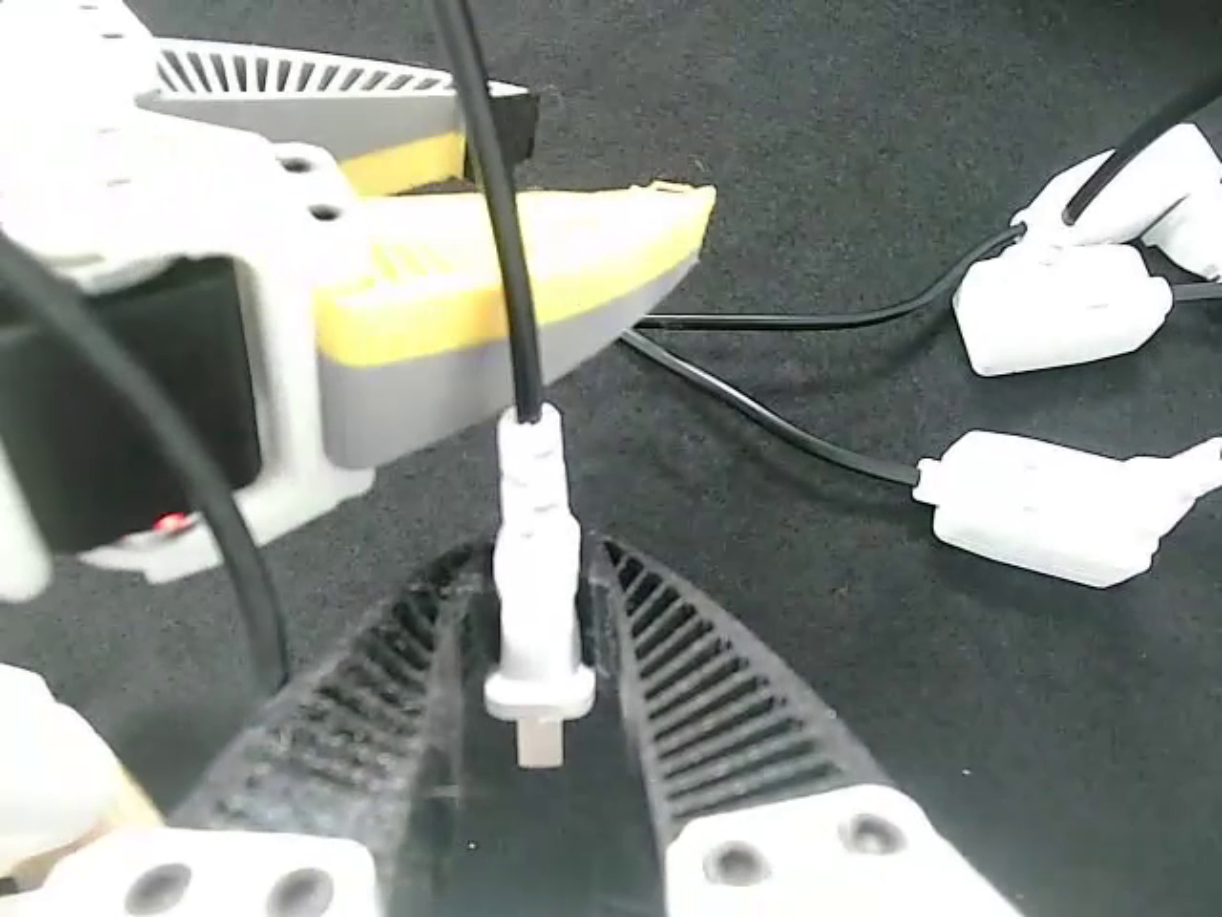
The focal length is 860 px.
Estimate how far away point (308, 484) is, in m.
0.105
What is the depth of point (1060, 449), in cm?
22.4
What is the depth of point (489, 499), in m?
0.241
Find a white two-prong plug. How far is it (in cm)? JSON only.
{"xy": [537, 633], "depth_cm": 11.9}
